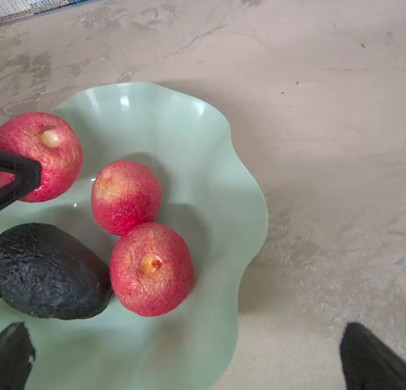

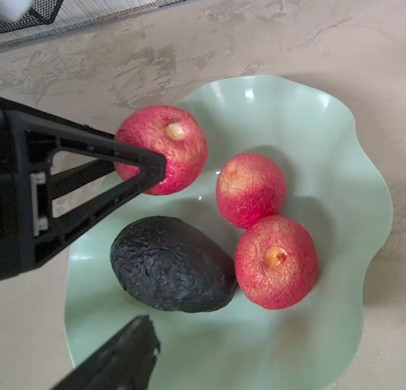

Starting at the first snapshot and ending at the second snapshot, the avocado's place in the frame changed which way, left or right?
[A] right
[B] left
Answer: A
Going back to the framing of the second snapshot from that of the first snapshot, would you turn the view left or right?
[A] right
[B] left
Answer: B
